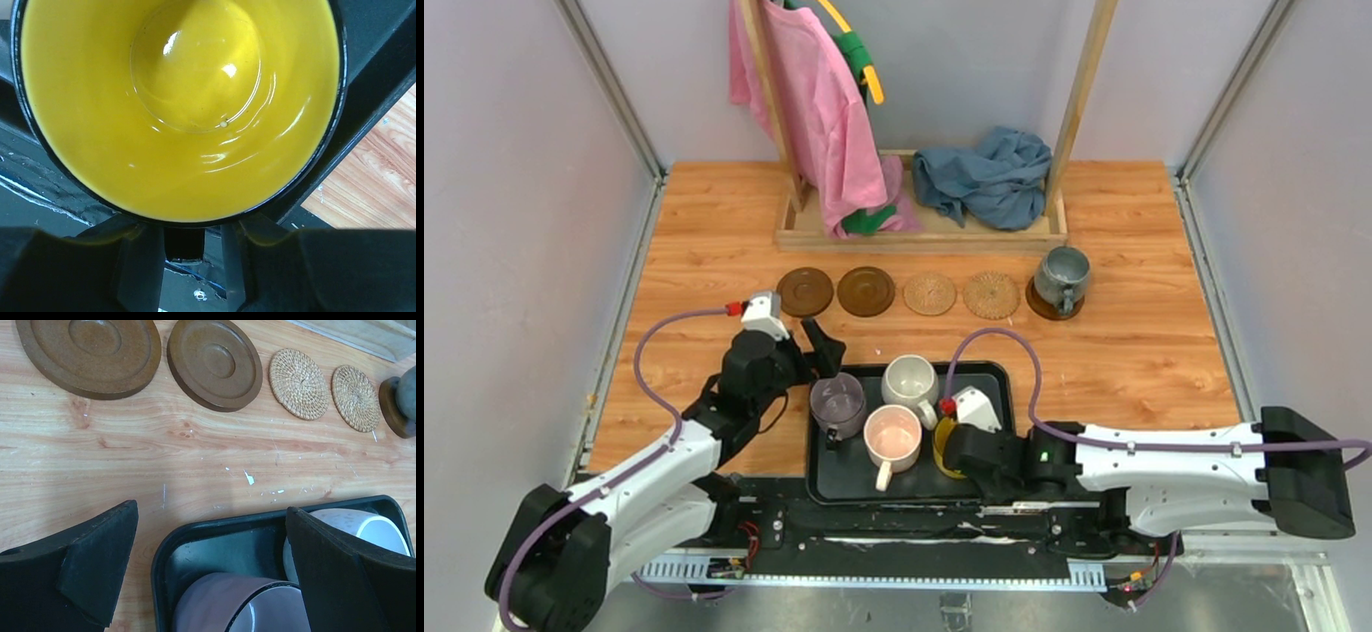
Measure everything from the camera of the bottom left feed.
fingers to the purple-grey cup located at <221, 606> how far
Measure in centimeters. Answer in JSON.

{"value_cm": 5.8}

